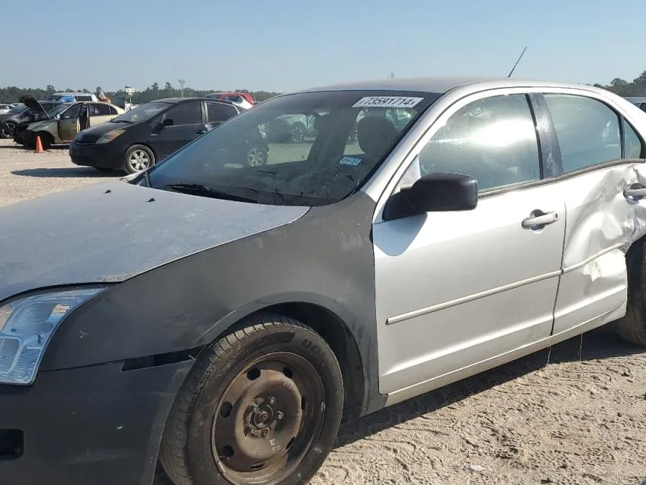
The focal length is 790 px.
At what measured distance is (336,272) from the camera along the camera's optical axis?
3.13 metres

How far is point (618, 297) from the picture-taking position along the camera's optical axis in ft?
14.8

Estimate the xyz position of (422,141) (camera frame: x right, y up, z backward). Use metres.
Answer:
(0.45, 0.46, -3.62)

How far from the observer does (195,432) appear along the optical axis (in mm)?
2762

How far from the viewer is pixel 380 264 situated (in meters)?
3.26

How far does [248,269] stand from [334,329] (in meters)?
0.51

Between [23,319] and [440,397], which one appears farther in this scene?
[440,397]

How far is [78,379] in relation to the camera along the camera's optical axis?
258cm

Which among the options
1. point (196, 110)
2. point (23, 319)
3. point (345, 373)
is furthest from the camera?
point (196, 110)

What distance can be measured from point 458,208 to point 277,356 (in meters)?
1.00

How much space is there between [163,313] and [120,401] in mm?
324

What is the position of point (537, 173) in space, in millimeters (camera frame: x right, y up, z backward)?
(1092, 351, -4039)

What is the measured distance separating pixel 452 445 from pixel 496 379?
94 cm

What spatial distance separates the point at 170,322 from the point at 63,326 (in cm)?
35

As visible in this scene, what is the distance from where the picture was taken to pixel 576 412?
4.01 metres

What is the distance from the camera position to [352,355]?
3.24m

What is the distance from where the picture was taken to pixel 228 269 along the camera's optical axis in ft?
9.41

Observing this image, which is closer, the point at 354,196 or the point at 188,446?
the point at 188,446

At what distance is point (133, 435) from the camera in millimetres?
2660

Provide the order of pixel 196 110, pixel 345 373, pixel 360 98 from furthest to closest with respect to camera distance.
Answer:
1. pixel 196 110
2. pixel 360 98
3. pixel 345 373

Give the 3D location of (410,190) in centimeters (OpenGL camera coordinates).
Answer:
(37, 22, -339)

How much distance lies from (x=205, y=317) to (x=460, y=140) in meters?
1.67

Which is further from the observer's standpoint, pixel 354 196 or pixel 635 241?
pixel 635 241
